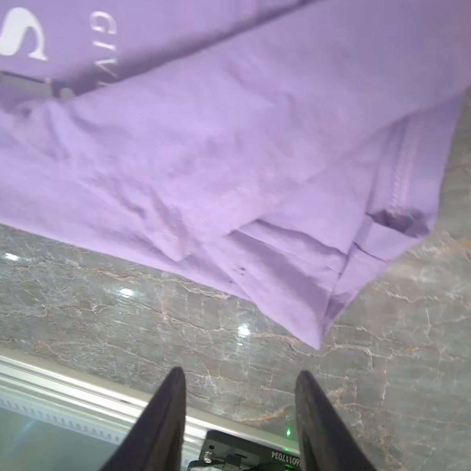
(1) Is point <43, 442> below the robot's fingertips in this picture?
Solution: Yes.
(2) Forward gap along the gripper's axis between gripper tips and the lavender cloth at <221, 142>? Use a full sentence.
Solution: The forward distance from the fingertips along the gripper's pointing direction to the lavender cloth at <221, 142> is 8.3 cm.
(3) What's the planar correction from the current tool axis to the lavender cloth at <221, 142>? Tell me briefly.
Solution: It's 0.9 cm to the left and 6.5 cm up.
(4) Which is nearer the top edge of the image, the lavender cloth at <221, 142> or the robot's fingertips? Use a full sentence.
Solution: The lavender cloth at <221, 142> is closer to the top edge than the robot's fingertips.
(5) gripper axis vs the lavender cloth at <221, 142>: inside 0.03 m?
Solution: no
